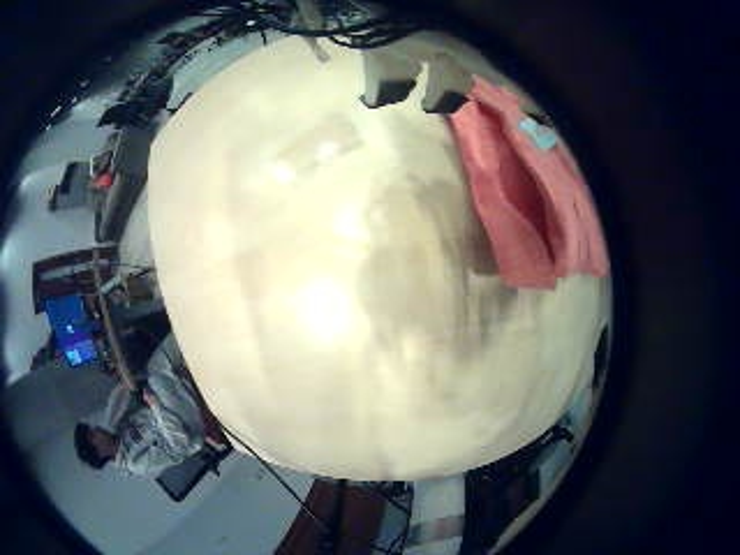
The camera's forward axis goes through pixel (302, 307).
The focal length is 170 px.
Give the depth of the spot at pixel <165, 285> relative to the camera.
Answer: Around 25.8 cm.
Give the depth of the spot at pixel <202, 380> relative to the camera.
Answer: Around 28.0 cm.
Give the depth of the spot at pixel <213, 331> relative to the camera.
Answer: Around 22.3 cm.
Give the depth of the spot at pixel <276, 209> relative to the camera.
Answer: Around 14.4 cm.
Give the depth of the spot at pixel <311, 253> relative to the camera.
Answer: Around 14.3 cm.
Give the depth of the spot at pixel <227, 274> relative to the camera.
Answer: Around 18.6 cm.
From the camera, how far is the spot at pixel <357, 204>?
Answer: It's about 11.8 cm away.
